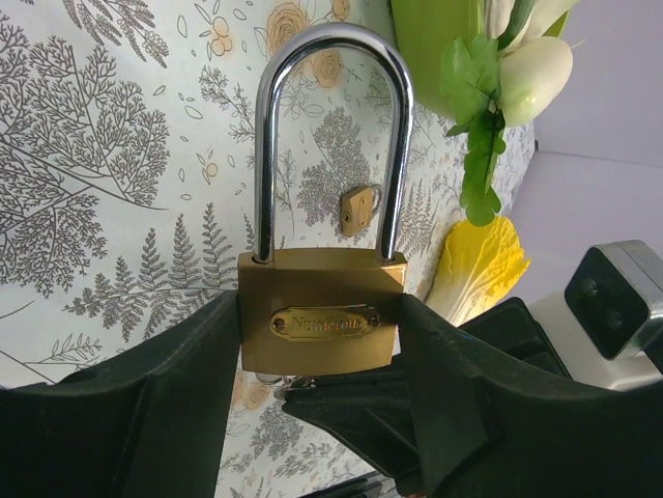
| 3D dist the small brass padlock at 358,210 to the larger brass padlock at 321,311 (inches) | 8.3 |
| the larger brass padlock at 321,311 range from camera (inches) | 5.5 |
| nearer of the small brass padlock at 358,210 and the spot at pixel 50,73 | spot at pixel 50,73 |
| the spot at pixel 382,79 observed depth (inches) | 13.1 |
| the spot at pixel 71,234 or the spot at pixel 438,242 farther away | spot at pixel 438,242 |
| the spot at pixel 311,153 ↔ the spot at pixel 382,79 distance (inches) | 4.0 |
